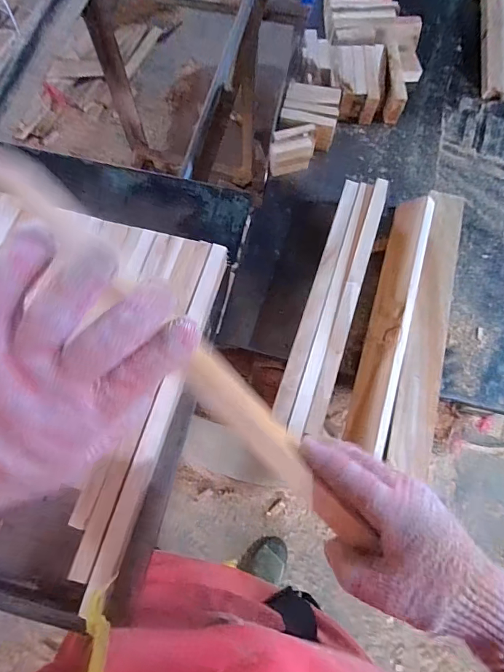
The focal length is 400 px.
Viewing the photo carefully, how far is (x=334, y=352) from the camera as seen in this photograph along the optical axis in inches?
19.34

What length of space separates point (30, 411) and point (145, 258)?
1.160 feet

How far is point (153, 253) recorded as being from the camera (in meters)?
0.532

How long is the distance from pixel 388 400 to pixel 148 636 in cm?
35.0

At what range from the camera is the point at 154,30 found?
6.234 feet

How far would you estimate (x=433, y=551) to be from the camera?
0.257m

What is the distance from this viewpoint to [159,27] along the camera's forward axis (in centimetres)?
191.1

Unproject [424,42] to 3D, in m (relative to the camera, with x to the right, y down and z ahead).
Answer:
(0.315, -0.537, 0.740)

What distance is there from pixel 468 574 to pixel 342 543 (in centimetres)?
8.0

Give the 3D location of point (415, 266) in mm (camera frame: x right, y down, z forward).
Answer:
(216, -92, 534)

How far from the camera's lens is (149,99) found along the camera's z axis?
72.66 inches

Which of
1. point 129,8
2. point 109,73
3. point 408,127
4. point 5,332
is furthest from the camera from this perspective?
point 129,8

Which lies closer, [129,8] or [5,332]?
[5,332]

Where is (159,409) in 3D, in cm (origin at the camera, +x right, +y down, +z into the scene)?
(-10.6, 8.4, 46.4)

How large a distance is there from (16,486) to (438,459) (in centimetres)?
137.0

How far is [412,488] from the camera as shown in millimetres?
287

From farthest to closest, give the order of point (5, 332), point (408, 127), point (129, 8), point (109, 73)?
point (129, 8), point (109, 73), point (408, 127), point (5, 332)

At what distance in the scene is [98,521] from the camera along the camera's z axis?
0.428 metres

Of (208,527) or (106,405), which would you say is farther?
(208,527)

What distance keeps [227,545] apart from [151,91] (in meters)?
1.884

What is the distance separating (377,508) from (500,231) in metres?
0.537

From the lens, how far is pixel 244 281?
57.6 centimetres
